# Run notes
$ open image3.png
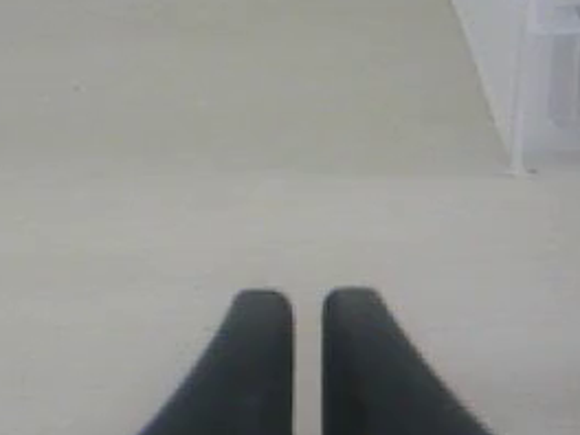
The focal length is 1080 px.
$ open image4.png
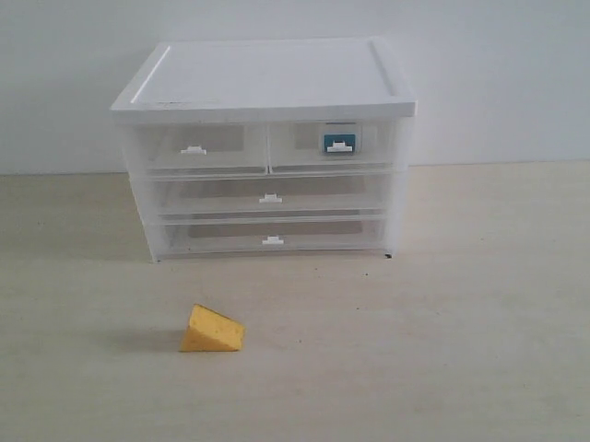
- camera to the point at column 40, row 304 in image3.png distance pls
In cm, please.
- 42.3 centimetres
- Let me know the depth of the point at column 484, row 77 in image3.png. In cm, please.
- 52.9 centimetres
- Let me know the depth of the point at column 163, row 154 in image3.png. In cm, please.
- 50.5 centimetres
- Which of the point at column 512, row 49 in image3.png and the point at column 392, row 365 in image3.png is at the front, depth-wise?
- The point at column 392, row 365 in image3.png
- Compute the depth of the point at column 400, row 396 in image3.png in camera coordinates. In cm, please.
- 9.1 centimetres
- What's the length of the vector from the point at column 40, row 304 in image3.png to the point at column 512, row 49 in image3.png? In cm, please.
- 22.1 centimetres
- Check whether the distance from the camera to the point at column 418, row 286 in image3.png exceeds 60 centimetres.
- No
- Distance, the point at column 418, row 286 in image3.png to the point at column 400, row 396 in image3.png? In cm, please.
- 33.2 centimetres
